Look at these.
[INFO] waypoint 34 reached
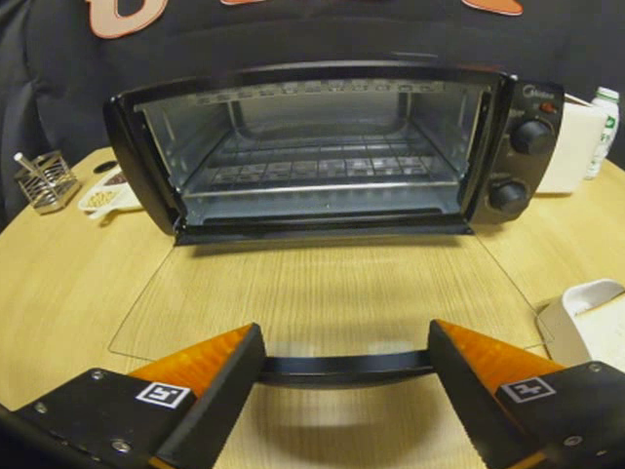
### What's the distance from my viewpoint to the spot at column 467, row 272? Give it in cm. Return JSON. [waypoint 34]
{"estimate_cm": 27.2}

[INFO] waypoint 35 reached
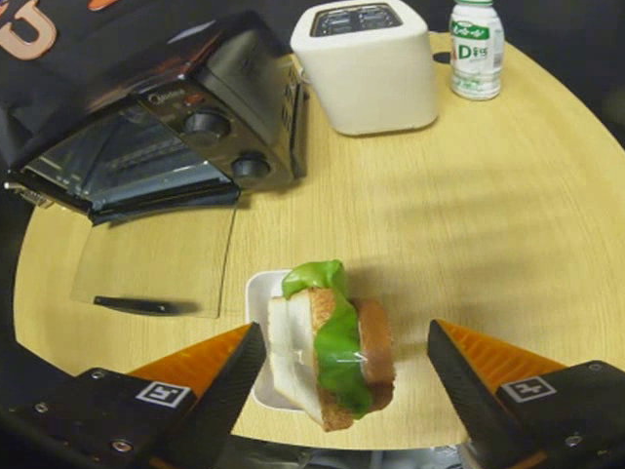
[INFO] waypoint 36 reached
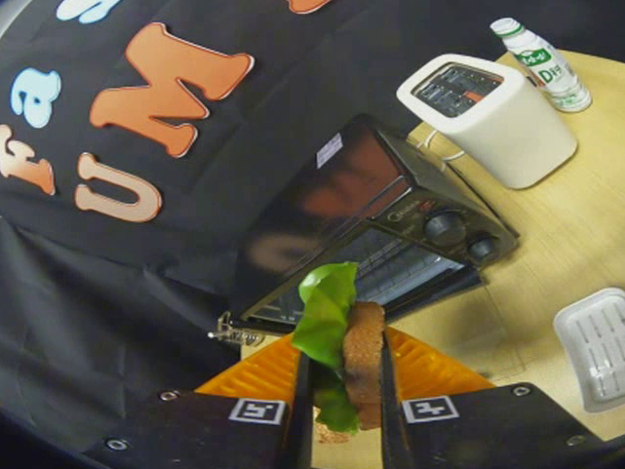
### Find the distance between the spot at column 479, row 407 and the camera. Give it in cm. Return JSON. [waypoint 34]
{"estimate_cm": 8.0}

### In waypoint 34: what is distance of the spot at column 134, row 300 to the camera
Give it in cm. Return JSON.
{"estimate_cm": 28.2}

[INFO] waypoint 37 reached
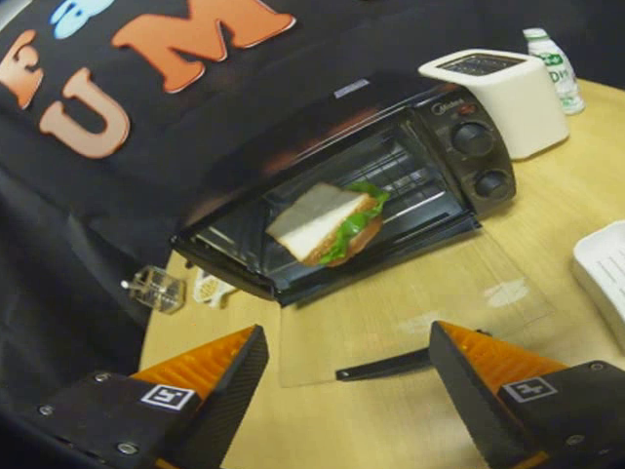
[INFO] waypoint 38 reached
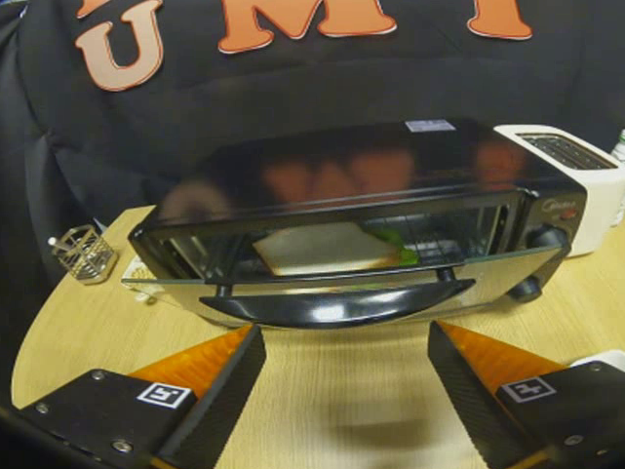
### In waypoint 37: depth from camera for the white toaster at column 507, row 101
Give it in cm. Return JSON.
{"estimate_cm": 29.6}

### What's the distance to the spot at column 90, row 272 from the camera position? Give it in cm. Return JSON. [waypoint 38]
{"estimate_cm": 53.4}

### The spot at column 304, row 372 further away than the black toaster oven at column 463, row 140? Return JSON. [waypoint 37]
{"estimate": true}

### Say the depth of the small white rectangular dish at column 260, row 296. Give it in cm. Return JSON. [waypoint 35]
{"estimate_cm": 27.9}

